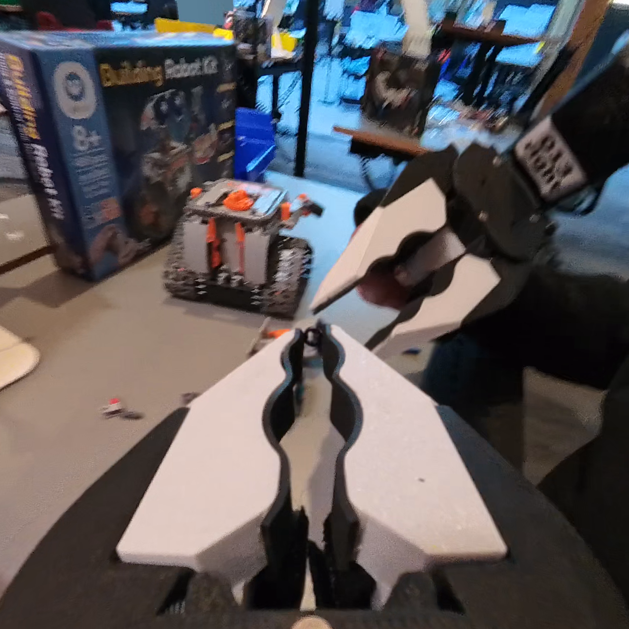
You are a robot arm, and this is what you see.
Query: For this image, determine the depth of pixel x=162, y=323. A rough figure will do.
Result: about 0.44 metres
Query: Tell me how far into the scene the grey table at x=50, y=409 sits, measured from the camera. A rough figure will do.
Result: about 0.32 metres
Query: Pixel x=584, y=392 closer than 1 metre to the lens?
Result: yep
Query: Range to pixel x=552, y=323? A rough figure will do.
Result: about 0.37 metres
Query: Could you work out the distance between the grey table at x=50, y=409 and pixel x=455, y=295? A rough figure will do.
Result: about 0.33 metres
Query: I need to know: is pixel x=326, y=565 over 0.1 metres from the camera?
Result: yep
